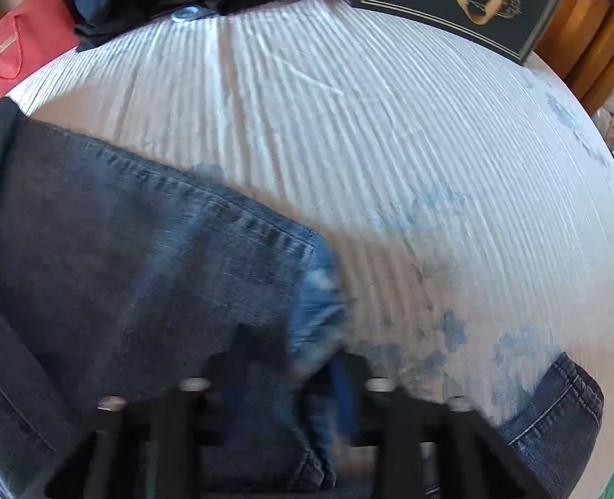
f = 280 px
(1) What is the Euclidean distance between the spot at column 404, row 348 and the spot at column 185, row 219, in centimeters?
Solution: 11.0 centimeters
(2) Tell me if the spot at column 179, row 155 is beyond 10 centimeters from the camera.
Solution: Yes
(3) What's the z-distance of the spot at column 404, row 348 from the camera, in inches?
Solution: 4.2 inches
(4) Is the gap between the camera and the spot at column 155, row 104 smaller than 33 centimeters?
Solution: Yes
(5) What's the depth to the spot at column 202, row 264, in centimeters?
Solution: 10.9 centimeters
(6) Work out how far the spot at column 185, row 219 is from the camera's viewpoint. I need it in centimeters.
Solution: 11.6 centimeters
